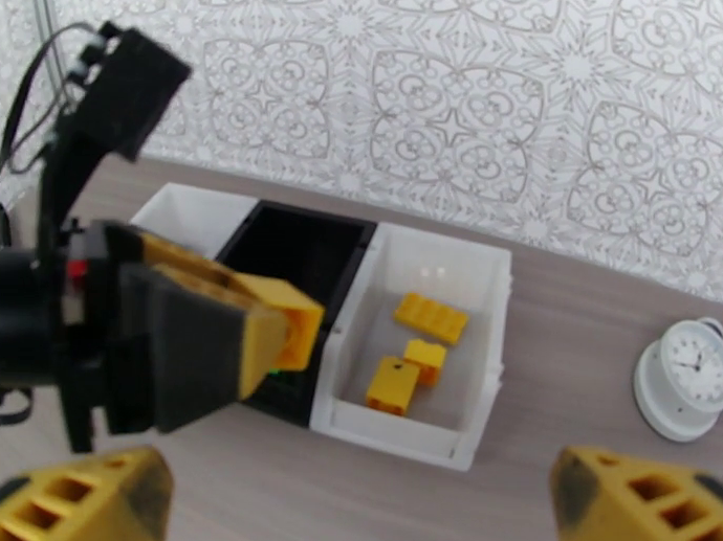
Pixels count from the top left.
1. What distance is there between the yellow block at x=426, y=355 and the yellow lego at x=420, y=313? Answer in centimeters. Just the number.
6.1
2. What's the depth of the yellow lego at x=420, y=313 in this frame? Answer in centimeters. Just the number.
39.9
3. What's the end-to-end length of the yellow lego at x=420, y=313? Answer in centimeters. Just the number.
6.1
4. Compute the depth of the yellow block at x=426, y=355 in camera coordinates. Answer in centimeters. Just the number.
34.4
